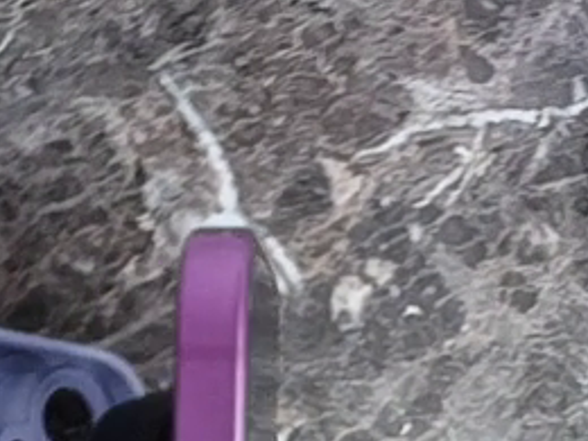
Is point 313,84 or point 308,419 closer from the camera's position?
point 308,419

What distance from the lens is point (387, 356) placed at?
0.22 metres

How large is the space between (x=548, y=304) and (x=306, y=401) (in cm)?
10.5

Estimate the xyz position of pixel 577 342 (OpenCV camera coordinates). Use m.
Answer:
(0.103, 0.042, 0.267)

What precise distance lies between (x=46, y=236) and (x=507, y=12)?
0.682 ft

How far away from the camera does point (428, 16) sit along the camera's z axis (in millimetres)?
276

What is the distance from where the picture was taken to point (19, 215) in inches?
7.21

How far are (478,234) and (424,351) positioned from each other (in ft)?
0.16

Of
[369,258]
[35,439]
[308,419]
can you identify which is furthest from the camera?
[369,258]

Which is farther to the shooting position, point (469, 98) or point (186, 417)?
point (469, 98)

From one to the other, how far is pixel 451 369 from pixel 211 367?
166mm

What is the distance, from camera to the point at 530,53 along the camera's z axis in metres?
0.30

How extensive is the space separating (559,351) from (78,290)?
6.60 inches

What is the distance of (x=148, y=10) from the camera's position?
0.22 metres

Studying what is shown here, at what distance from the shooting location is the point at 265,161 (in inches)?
8.78

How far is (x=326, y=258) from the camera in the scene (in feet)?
0.73

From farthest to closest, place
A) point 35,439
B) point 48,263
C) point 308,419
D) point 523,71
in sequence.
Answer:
point 523,71 > point 308,419 > point 48,263 > point 35,439

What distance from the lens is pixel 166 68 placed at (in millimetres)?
216

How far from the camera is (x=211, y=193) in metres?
0.21

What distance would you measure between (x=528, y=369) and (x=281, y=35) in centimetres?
13.5

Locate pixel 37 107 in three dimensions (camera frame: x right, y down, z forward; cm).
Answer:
(-6.6, -3.0, 19.4)

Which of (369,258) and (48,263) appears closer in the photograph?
(48,263)

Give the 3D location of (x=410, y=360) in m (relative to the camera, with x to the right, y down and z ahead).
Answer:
(0.035, 0.041, 0.228)
